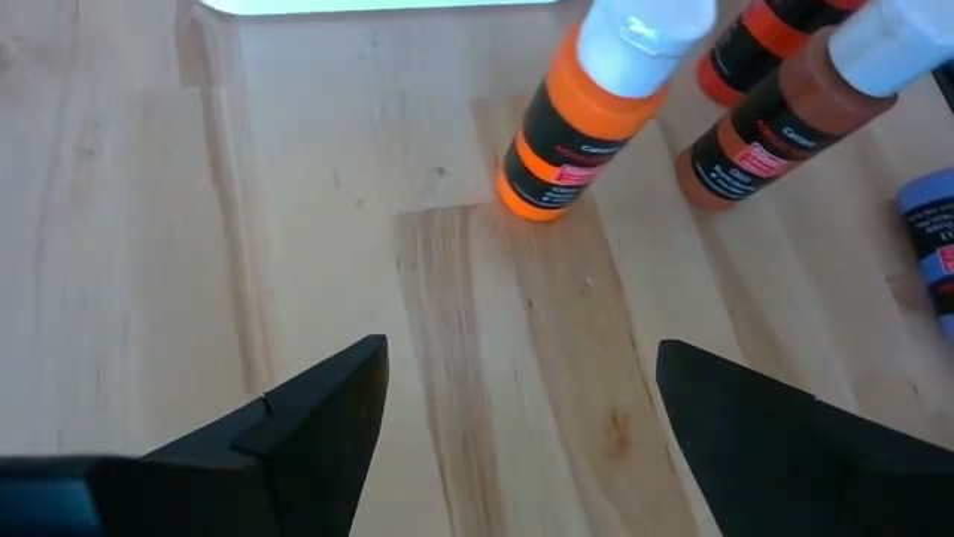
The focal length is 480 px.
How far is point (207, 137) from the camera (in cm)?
17.8
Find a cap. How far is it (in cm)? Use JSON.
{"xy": [641, 35], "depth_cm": 10.6}
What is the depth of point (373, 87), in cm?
19.8
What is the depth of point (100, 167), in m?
0.168
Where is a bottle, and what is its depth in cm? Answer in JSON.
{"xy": [601, 94], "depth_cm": 12.4}
